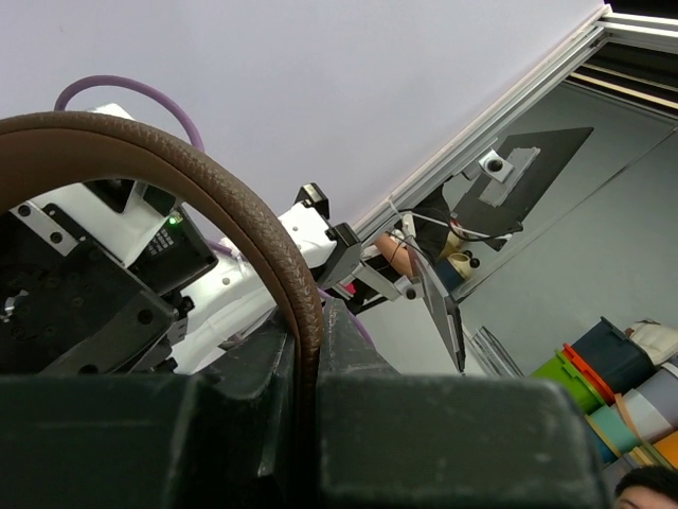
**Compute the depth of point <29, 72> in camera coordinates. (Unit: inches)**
21.8 in, roughly.

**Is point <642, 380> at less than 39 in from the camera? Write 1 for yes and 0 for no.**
0

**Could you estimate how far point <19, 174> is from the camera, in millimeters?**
Looks like 119 mm.

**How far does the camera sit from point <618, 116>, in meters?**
Depth: 3.100 m.

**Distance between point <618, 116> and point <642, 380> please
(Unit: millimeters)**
Approximately 2087 mm.

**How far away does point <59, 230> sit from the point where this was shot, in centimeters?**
That's 20.9 cm.

